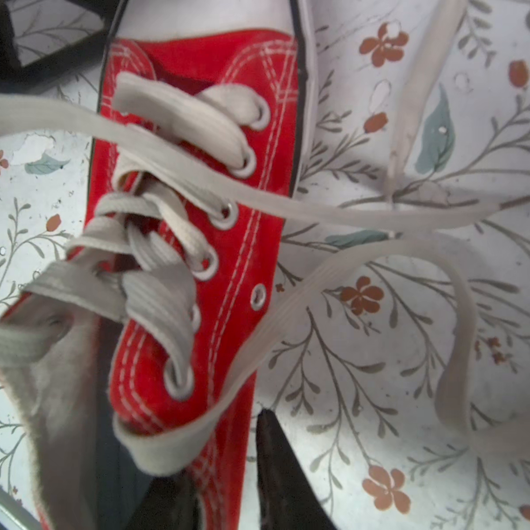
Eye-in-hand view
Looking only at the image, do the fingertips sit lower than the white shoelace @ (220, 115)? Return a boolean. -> true
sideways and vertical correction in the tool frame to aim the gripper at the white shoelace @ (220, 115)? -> 3 millimeters to the left, 84 millimeters up
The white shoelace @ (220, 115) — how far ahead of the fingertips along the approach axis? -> 29 millimeters
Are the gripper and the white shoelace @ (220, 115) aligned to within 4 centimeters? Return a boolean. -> false
